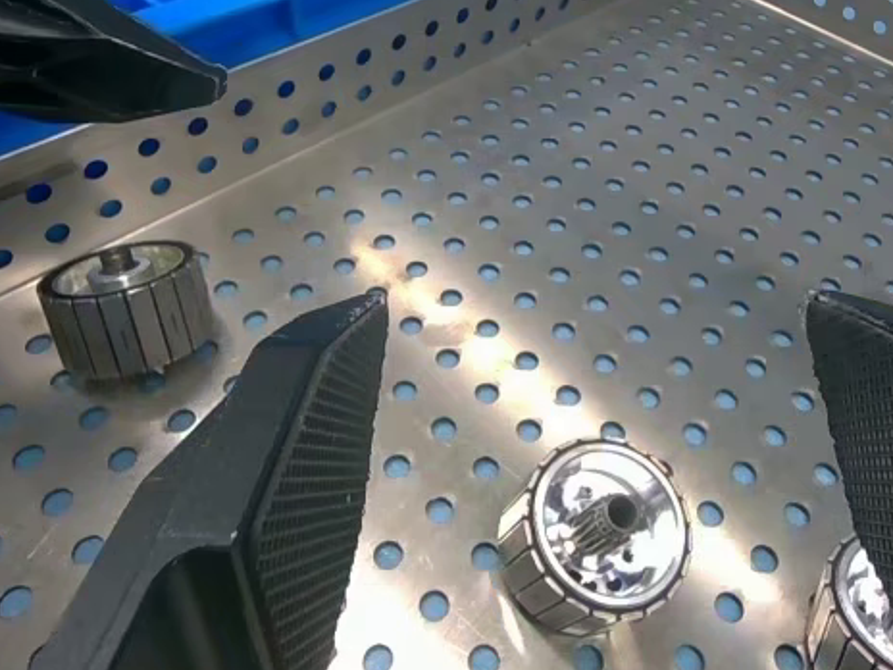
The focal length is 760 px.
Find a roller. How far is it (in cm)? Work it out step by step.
Pixel: (593, 534)
Edges: (522, 612), (667, 468)
Span in pixels = √((667 - 522)² + (612 - 468)²) = 204 px
True span ≈ 4.6 cm
Depth = focal length × true span / span in pixels = 760 × 4.6 / 204 = 17.1 cm
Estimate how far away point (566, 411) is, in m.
0.21
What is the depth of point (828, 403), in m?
0.10
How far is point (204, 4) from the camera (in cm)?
23.8
